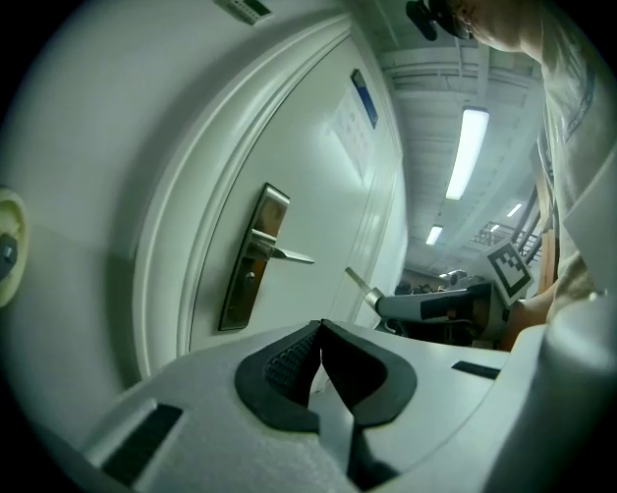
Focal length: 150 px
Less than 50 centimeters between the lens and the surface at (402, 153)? No
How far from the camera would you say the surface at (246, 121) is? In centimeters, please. About 20.4 centimeters
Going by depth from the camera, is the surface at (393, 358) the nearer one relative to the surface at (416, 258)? Yes
